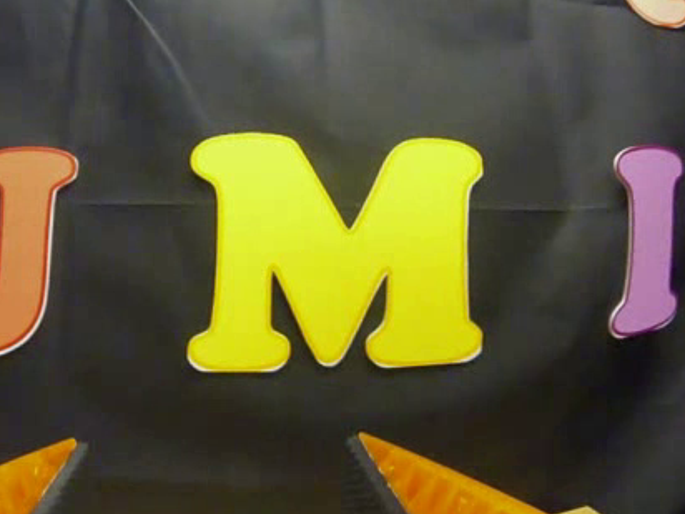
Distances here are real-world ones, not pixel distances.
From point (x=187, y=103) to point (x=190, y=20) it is 13.8 cm.
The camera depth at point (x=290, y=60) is 61.2 cm.
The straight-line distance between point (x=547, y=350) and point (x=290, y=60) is 51.7 cm.
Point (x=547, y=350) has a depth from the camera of 63.2 cm.
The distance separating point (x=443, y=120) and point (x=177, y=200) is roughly 34.2 cm.
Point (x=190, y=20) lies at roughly 59.4 cm from the camera.
